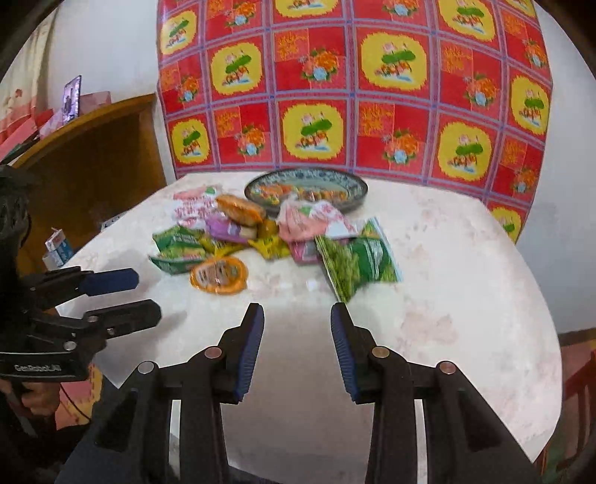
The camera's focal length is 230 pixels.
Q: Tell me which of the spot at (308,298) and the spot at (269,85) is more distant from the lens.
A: spot at (269,85)
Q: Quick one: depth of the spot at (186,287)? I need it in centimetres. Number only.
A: 18.5
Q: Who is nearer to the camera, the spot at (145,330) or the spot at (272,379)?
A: spot at (272,379)
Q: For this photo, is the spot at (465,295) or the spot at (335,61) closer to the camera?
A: spot at (465,295)
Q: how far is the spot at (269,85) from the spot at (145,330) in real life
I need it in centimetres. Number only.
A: 42.5
